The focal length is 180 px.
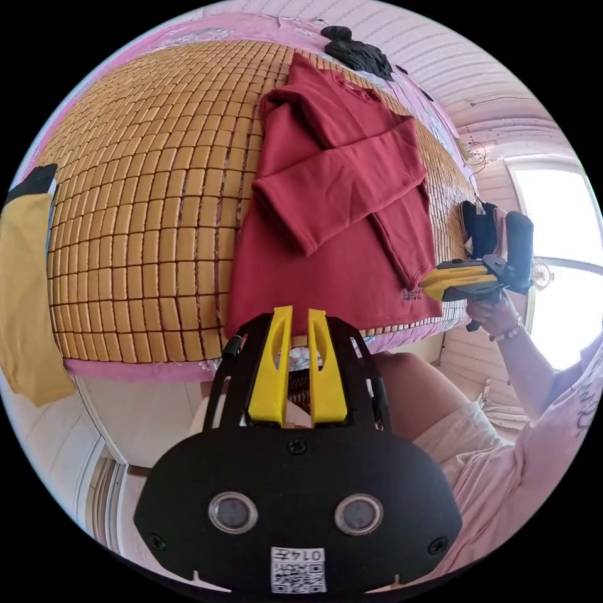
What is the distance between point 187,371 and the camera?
0.191 meters

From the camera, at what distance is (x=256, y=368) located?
7.7cm

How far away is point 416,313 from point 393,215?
0.685 feet

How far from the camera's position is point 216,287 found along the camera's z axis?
0.616 ft

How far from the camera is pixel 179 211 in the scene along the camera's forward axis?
154 mm

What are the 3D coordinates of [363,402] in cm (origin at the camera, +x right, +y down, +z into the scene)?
(2.4, 3.9, 6.4)

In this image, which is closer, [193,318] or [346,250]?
[193,318]

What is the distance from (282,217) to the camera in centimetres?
18.8

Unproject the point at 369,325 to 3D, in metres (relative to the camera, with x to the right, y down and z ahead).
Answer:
(0.109, 0.029, 0.282)

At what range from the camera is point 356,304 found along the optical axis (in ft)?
0.870

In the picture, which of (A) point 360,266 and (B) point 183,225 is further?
(A) point 360,266

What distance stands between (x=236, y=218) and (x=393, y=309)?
29.6cm

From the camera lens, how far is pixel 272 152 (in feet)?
0.584

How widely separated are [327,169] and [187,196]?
0.188 m

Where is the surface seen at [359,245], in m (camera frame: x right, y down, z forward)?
(0.086, -0.097, 0.256)

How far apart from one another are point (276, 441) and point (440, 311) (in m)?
0.476

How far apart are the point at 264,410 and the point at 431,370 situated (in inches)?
18.73

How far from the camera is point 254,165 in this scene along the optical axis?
181 millimetres

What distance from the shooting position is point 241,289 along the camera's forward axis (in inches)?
7.46

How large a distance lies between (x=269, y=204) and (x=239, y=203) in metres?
0.040

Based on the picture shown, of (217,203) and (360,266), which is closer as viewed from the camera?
(217,203)
